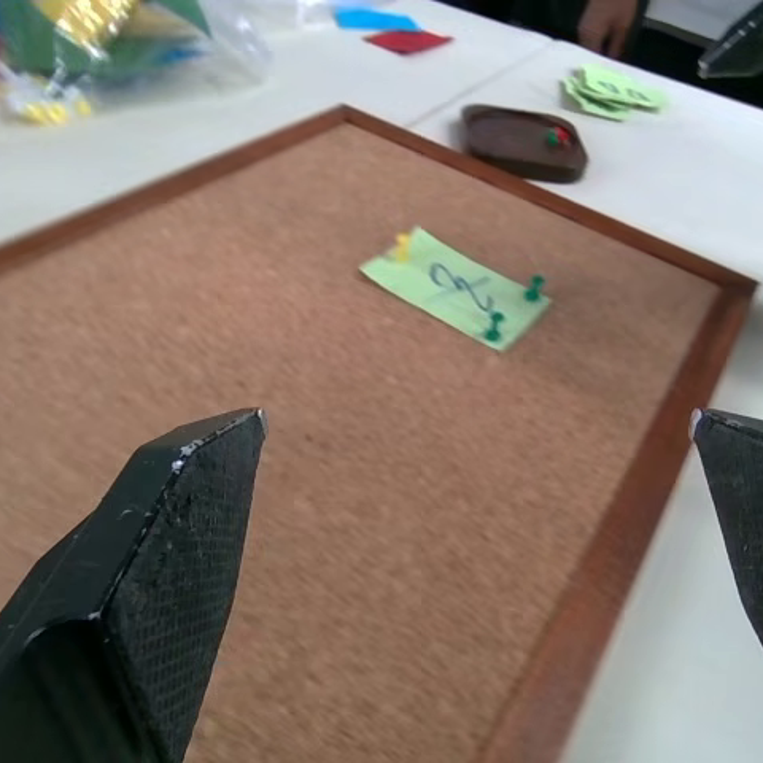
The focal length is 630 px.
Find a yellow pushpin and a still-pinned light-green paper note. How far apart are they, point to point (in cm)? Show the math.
Yellow pushpin: at (401, 255), depth ≈ 31.5 cm
Still-pinned light-green paper note: at (441, 282), depth ≈ 30.6 cm
Offset across the image ≈ 2.5 cm
Depth offset = 31.5 − 30.6 = 0.9 cm
Straight-line distance = √(offset across the image² + depth offset²) = √(2.5² + 0.9²) = 2.7 cm
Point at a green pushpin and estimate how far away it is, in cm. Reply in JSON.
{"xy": [493, 334], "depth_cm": 28.0}
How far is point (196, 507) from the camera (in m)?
0.076
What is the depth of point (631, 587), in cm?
20.6
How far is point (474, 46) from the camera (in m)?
0.611
